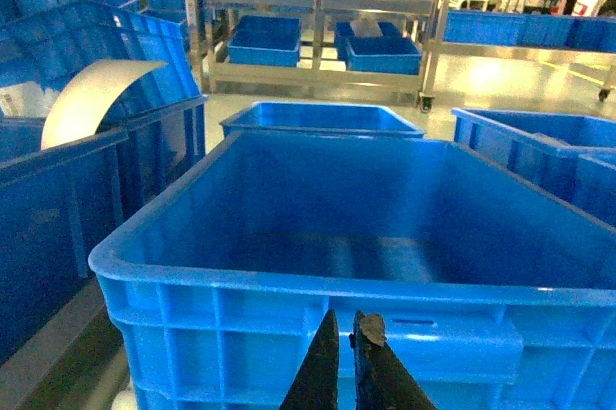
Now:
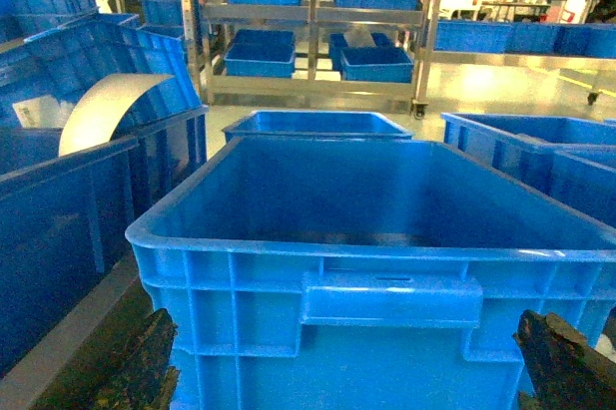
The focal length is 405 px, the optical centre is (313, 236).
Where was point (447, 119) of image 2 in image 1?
[458, 114]
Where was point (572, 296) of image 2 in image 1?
out of view
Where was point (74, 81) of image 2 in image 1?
[59, 66]
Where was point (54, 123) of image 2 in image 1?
[38, 111]
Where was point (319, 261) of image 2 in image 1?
[324, 299]
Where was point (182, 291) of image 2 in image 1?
[157, 329]
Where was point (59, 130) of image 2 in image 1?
[42, 119]
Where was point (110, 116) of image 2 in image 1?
[96, 106]
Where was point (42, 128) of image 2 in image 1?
[25, 117]
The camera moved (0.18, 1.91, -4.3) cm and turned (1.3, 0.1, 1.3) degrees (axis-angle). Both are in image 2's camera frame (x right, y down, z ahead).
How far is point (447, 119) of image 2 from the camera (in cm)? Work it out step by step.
Same point in image 1: (458, 114)
Lens distortion: small
With the camera's turn undone = (458, 114) rotated by (-1.3, -0.1, -1.3) degrees = (454, 121)
Shift in x = 454 − 447 = 7 px, too small to triangulate
Estimated depth ≈ 97.4 cm
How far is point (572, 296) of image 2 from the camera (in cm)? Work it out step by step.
Same point in image 1: out of view, so can't triangulate
Estimated depth ≈ 23.9 cm
